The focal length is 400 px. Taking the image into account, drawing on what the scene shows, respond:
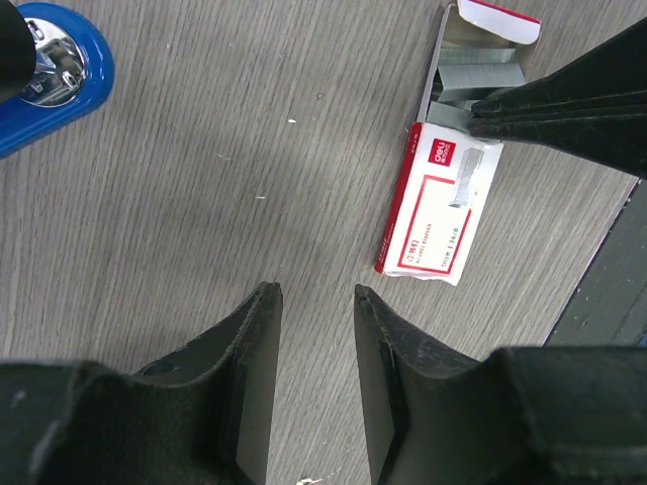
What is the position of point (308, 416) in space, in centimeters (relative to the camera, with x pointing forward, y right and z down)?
(21.1, -0.8, 9.2)

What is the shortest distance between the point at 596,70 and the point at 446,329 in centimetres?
13.8

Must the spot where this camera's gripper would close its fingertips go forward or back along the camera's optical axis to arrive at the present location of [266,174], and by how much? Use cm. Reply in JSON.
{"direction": "forward", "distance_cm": 1.9}

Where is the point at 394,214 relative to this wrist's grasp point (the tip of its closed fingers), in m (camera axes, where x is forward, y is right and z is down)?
(0.025, 0.034, -0.031)

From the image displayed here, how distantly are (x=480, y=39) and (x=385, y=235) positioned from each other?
0.091 m

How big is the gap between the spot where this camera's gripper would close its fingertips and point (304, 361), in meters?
0.065

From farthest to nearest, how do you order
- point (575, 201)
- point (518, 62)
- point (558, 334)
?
point (558, 334)
point (575, 201)
point (518, 62)

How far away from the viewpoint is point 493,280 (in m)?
0.203

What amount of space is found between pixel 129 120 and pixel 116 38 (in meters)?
0.029

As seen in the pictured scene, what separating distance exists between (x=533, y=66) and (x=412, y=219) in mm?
86

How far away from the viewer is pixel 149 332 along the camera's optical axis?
0.599ft

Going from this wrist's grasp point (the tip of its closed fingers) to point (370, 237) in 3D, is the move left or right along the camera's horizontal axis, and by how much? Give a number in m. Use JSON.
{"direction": "right", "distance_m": 0.025}

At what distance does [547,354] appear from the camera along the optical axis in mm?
35

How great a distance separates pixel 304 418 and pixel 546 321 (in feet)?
0.465

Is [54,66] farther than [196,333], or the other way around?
[196,333]

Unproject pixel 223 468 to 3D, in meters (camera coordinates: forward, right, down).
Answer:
(0.072, -0.018, 0.041)

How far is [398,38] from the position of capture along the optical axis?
0.526 feet

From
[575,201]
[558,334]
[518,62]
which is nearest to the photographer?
[518,62]

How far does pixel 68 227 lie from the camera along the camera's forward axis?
0.163 metres

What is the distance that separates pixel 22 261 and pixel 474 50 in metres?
0.209

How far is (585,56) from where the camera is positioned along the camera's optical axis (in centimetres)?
10.8

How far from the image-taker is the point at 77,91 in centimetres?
14.1

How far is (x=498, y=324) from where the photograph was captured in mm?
212

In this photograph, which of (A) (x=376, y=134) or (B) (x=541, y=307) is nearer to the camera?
(A) (x=376, y=134)

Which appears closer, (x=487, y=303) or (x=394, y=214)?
(x=394, y=214)

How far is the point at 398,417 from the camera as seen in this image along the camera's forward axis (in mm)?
67

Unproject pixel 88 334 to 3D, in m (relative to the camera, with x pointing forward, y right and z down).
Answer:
(0.178, -0.107, 0.041)
